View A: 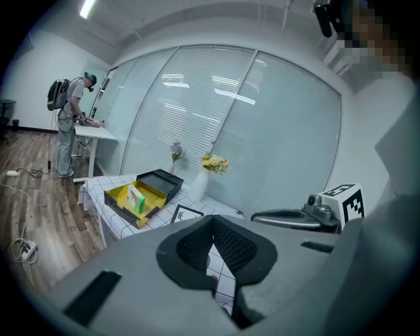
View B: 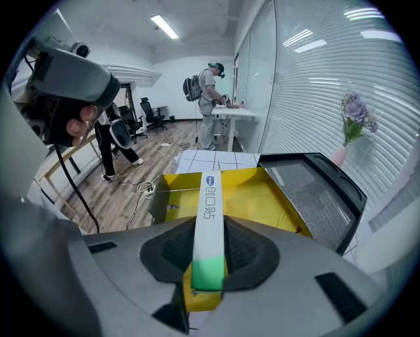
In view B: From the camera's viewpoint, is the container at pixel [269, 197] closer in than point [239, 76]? Yes.
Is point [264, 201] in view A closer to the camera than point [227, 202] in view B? No.
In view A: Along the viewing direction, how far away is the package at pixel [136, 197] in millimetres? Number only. 327
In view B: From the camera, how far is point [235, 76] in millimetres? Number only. 2449
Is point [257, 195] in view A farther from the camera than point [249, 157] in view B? Yes.
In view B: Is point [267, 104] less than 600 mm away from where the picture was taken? No.
